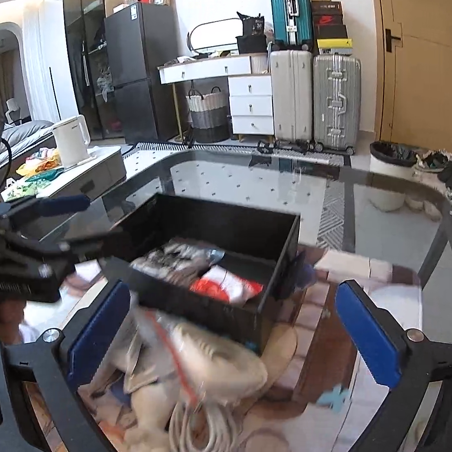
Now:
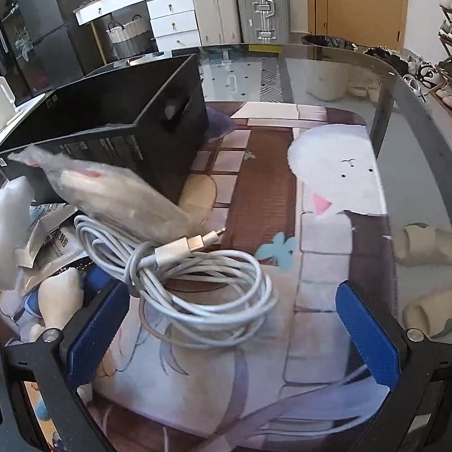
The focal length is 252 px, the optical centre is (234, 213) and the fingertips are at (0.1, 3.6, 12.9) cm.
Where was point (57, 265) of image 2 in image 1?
[157, 372]
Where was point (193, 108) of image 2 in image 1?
[291, 263]
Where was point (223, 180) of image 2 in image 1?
[303, 333]
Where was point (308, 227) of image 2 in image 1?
[359, 382]
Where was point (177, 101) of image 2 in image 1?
[284, 269]
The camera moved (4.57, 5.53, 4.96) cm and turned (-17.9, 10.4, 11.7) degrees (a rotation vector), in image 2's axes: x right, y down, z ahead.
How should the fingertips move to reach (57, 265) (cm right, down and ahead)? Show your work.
Match in image 1: (157, 372)
Lens distortion: too large to triangulate
Depth ≈ 13.9 cm
Right of the camera ≈ -12.2 cm
Down from the camera ≈ 3.6 cm
Offset = (right, down, depth) - fingertips = (-12.2, 3.6, 13.9) - (0.1, 3.6, 12.9) = (-12.3, 0.0, 1.0) cm
Between the fingers? no
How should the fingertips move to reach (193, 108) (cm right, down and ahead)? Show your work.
Match in image 1: (291, 263)
Lens distortion: too large to triangulate
Depth ≈ 18.8 cm
Right of the camera ≈ -3.3 cm
Down from the camera ≈ -8.4 cm
Offset = (right, down, depth) - fingertips = (-3.3, -8.4, 18.8) - (0.1, 3.6, 12.9) = (-3.4, -12.0, 5.9) cm
Between the fingers? no
